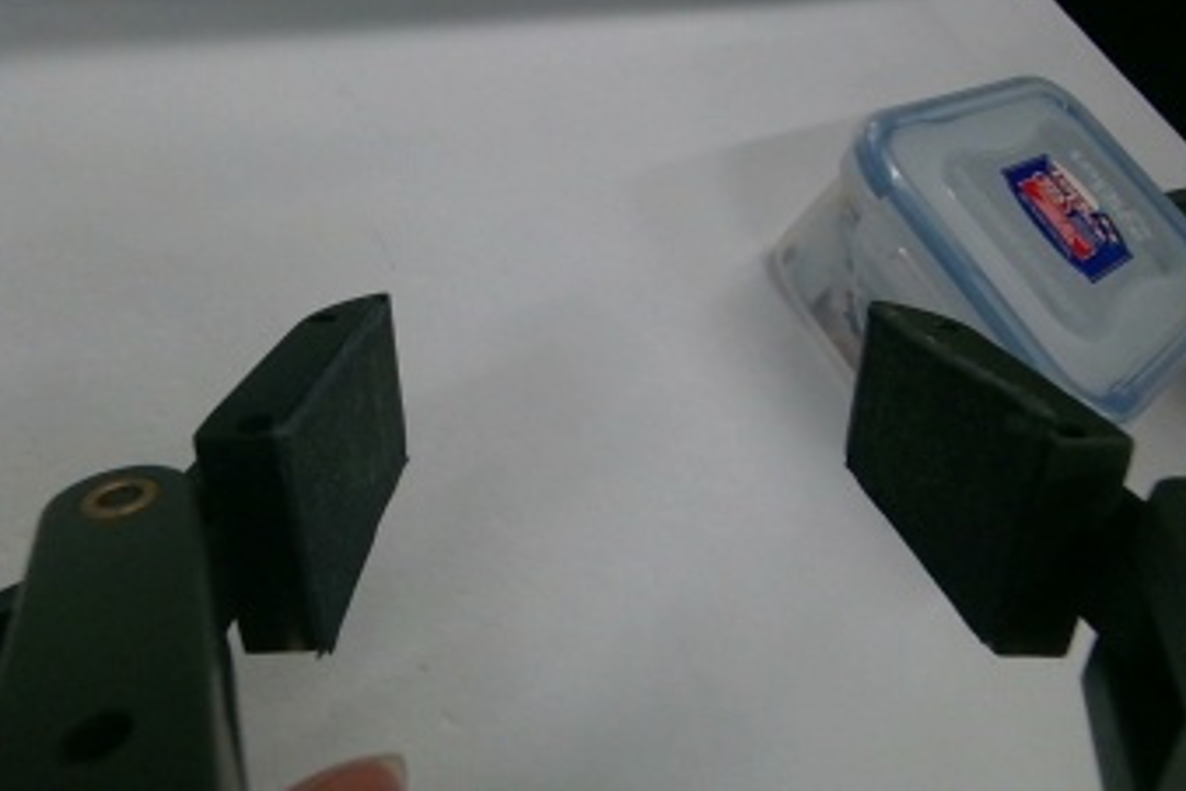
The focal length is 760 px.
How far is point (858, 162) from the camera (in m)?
0.17
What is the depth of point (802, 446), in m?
0.19
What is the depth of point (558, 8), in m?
0.23
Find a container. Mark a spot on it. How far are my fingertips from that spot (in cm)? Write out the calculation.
Where the fingertips would meet: pixel (611, 338), depth ≈ 10.8 cm
Container: pixel (1030, 236), depth ≈ 17.8 cm
Ahead = object depth − fingertip depth = 17.8 − 10.8 = 7.0 cm
Right of the fingertips ≈ 10.2 cm
Down from the fingertips ≈ -2.7 cm
Straight-line distance = √(ahead² + right² + down²) = √(7.0² + 10.2² + (-2.7)²) = 12.7 cm
